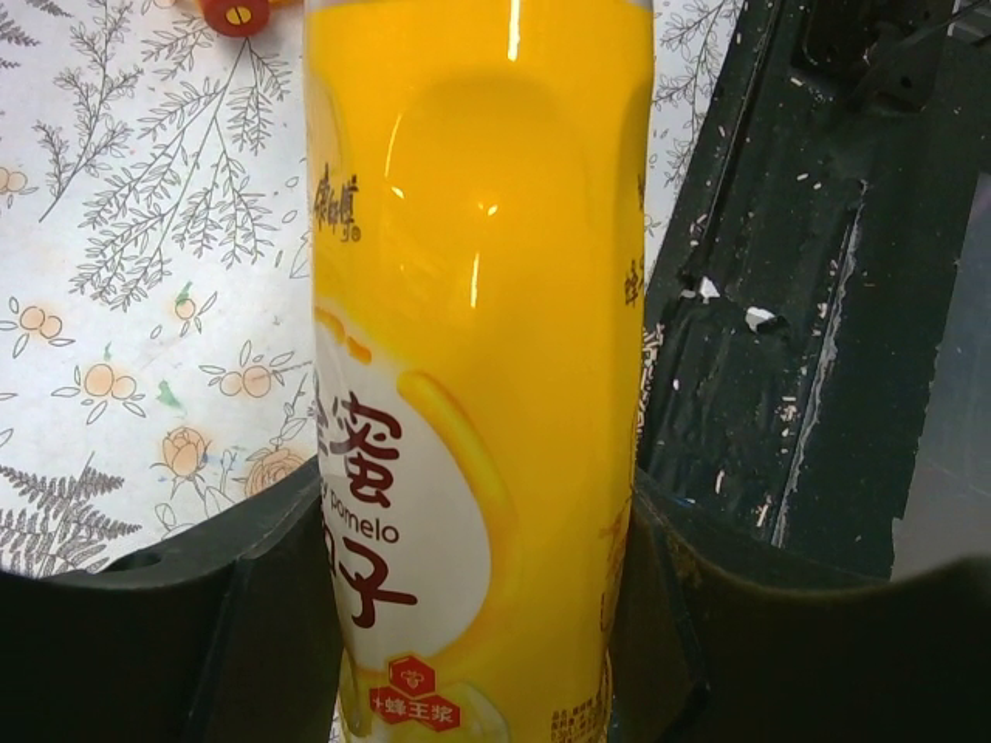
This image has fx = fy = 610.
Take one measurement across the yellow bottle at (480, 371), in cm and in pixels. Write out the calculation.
Actual span ≈ 4.4 cm
Opposite edges: (318, 371), (638, 371)
Span in pixels = 638 − 318 = 320 px
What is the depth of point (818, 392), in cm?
27.2
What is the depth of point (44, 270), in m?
0.242
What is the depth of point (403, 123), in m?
0.066
